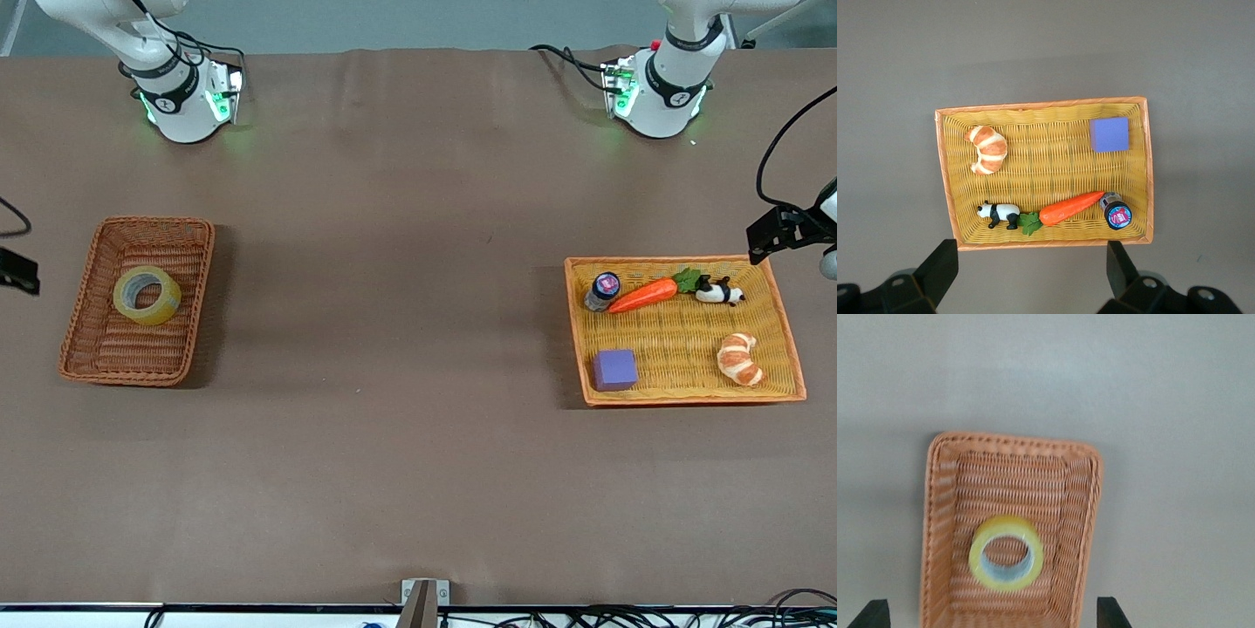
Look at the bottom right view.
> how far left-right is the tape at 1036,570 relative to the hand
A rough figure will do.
right 4 centimeters
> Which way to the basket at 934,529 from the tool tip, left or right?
left
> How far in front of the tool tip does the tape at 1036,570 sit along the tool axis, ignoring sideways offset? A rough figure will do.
36 centimeters
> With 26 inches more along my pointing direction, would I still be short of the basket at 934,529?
no
